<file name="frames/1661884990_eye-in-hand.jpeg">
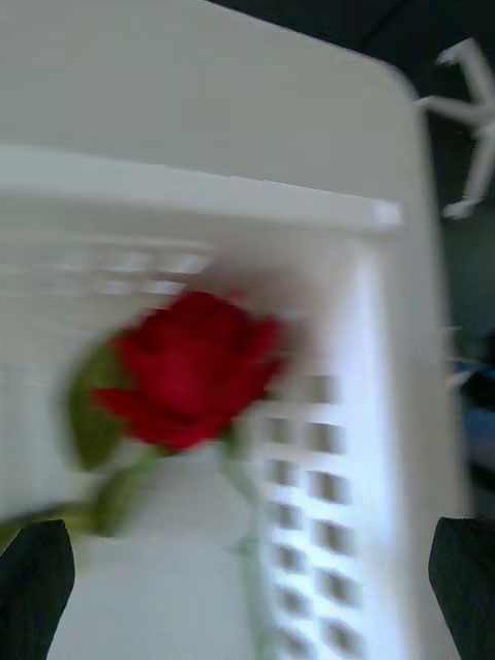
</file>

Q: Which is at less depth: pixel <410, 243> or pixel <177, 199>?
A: pixel <177, 199>
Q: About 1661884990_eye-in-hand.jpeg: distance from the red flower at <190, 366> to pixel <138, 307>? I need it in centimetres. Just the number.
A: 7.2
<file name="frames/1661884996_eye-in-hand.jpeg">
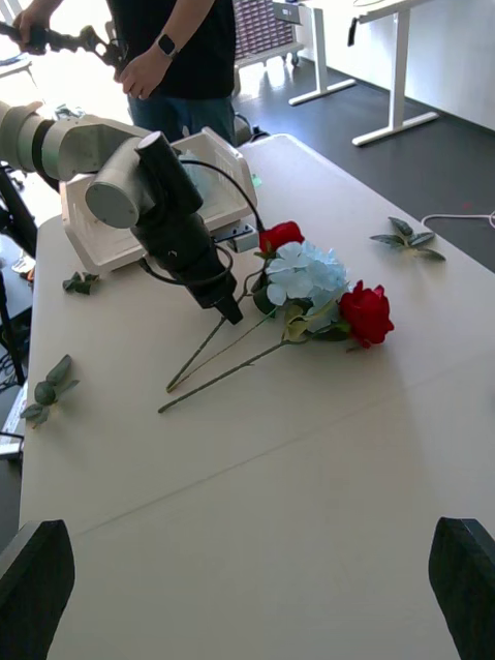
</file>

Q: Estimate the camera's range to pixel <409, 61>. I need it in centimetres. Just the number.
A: 280.0
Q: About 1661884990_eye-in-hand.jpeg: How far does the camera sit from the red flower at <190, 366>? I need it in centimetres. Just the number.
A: 16.9
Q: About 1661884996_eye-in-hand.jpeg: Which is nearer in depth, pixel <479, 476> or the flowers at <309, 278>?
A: pixel <479, 476>
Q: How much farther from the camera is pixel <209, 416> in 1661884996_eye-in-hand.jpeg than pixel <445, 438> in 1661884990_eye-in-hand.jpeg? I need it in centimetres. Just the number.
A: 18.2
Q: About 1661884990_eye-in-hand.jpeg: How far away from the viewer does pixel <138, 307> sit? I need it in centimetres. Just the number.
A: 22.4
